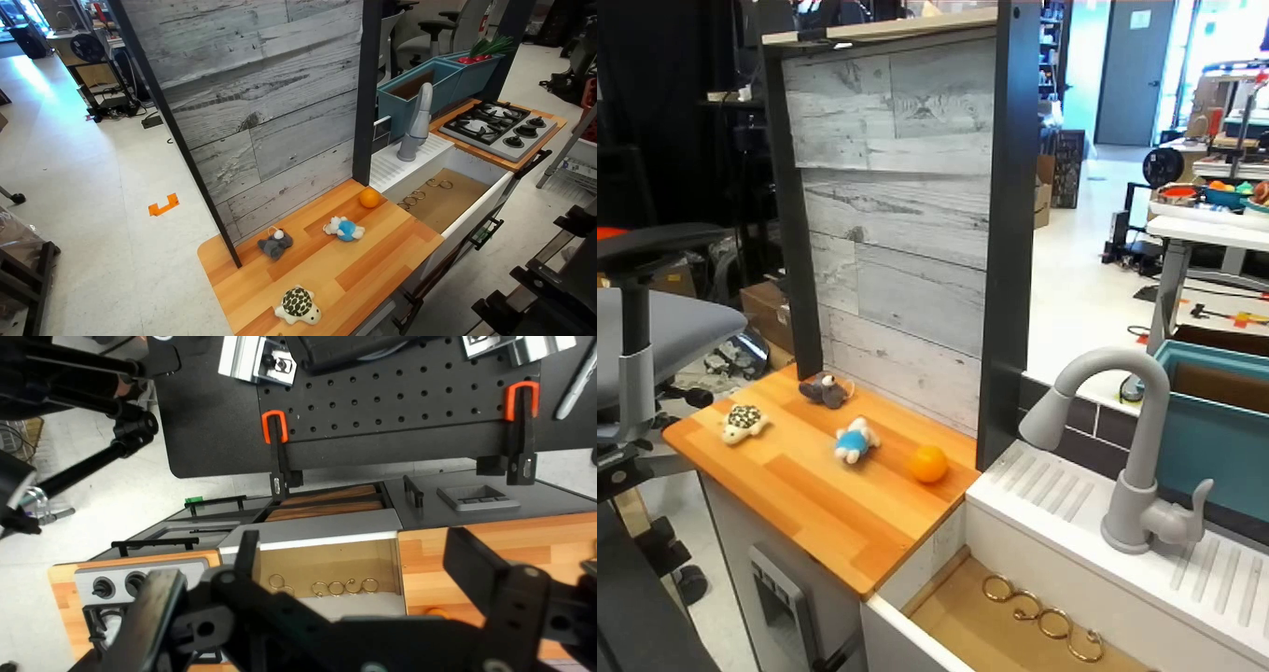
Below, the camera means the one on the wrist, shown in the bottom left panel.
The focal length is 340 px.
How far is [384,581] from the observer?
2.329 ft

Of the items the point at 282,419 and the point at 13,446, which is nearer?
the point at 282,419

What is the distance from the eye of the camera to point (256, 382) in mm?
437

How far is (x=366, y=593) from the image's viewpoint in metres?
0.73

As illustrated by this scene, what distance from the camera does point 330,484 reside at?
1225 mm

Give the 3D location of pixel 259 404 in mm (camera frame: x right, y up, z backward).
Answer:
(-53, 136, -458)

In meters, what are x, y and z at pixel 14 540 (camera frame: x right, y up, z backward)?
(-1.297, -0.161, -1.556)

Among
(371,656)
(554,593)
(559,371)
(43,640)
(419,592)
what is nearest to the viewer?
(371,656)

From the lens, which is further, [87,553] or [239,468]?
[87,553]

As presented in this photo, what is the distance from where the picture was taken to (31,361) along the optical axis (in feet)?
1.10

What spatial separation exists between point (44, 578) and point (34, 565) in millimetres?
73

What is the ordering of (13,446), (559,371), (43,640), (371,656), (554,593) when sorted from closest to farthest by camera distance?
(371,656) → (554,593) → (559,371) → (13,446) → (43,640)

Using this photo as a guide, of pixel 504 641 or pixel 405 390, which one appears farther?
pixel 405 390

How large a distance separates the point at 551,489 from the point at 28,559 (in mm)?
1980

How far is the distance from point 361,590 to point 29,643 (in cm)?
183.0

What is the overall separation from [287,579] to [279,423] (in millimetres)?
398

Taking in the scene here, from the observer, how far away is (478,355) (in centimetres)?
38.3

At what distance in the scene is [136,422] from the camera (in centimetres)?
44.8

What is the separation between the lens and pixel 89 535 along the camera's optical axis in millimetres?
1472

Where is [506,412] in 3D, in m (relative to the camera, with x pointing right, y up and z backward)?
(0.236, 0.106, -0.391)

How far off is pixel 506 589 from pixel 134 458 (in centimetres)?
144.5

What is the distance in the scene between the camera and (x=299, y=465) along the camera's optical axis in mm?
466

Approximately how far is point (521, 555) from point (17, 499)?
2.128ft
